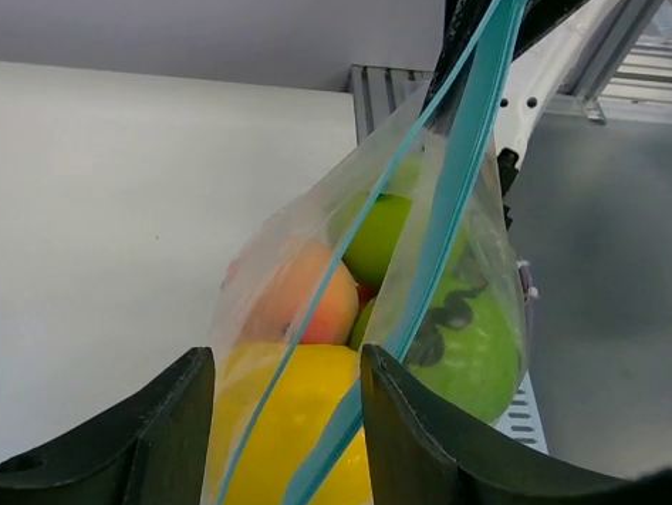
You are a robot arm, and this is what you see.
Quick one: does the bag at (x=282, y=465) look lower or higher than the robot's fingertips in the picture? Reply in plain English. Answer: The bag at (x=282, y=465) is lower in the picture.
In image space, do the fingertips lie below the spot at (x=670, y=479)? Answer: No.
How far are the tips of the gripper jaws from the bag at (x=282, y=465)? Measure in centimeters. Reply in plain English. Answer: Distance from the claw tips to the bag is estimated at 6.3cm.
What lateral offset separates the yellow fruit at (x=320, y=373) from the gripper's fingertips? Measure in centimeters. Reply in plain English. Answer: The left/right gap between the gripper fingers and the yellow fruit at (x=320, y=373) measures 1.3cm right.
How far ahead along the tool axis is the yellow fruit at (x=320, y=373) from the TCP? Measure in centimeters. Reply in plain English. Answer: Depth-wise, along the approach, the yellow fruit at (x=320, y=373) lies in front of the fingers by 2.8cm.
